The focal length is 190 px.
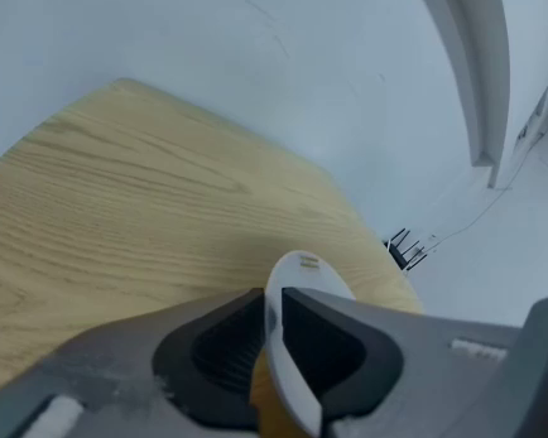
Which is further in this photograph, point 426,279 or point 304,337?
point 426,279

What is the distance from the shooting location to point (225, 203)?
20.2 cm

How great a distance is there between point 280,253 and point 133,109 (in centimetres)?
28.0

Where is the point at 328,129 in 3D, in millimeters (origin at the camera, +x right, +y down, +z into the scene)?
(149, -237, 462)

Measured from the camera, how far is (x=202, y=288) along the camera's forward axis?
0.432ft

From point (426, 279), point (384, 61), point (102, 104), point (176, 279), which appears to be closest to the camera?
point (176, 279)

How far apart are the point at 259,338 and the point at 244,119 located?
41.1 centimetres

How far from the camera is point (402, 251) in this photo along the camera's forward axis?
1.36 m

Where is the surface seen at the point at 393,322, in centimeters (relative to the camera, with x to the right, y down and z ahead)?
(4.4, 4.0, 6.2)

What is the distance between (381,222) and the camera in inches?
37.22

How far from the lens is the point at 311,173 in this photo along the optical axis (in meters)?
0.43

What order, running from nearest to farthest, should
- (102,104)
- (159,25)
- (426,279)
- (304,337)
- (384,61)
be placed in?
(304,337)
(102,104)
(159,25)
(384,61)
(426,279)

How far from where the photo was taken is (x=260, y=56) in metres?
0.29

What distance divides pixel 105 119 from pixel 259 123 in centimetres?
31.4

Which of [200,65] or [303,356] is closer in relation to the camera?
[303,356]

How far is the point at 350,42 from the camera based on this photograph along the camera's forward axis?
29.4cm

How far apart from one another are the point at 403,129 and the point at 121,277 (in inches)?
29.59

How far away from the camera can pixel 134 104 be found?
21.1 centimetres

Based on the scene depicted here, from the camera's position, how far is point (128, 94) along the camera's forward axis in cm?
21.5

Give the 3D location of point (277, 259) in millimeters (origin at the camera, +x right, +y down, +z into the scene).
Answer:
(3, 41, 195)

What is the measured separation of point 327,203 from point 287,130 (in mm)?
213

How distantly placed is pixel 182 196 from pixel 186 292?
92 mm

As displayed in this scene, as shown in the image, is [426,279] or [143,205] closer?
[143,205]
